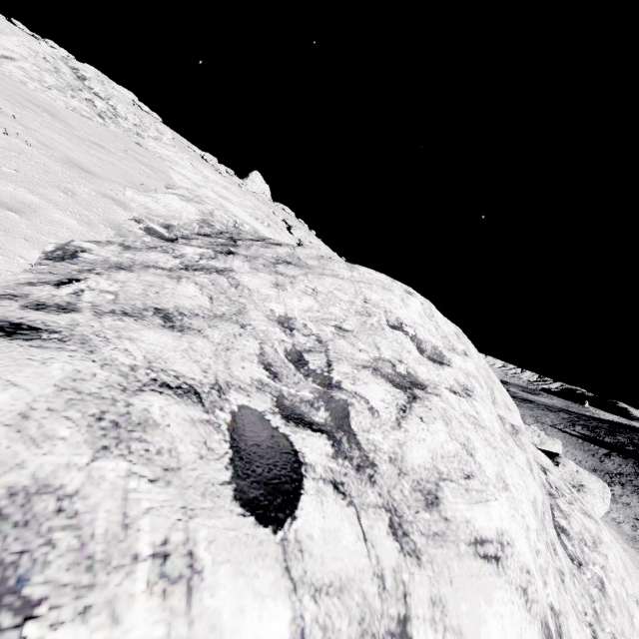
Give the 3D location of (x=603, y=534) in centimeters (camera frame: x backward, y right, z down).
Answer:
(-747, 664, 503)

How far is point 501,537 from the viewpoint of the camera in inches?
126

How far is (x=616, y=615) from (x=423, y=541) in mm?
6586

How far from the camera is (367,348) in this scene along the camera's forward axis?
15.0 ft

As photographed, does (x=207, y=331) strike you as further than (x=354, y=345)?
No

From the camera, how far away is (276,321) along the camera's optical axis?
417cm

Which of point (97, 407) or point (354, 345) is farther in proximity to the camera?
point (354, 345)

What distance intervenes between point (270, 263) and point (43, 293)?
3129 millimetres

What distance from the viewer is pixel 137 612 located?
4.54ft

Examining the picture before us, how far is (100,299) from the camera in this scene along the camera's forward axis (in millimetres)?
2871

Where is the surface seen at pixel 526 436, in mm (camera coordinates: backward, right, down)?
(-6367, 4129, 2338)

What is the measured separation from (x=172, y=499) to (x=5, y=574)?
26.9 inches

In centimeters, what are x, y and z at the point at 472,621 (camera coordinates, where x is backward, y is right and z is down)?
(-260, 125, 246)

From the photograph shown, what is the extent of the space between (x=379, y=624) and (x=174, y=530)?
5.34 ft

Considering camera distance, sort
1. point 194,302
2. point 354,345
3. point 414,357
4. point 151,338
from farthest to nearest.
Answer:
1. point 414,357
2. point 354,345
3. point 194,302
4. point 151,338

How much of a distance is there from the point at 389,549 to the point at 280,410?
1.46m

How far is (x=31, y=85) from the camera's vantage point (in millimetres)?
9547

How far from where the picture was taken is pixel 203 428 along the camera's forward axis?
232cm

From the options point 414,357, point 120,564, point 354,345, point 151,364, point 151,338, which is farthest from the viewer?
point 414,357

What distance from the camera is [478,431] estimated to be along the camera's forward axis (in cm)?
433

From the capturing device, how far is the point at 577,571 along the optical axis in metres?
5.99

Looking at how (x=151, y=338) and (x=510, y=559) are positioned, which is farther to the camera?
(x=510, y=559)

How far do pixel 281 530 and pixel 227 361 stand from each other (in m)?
1.56
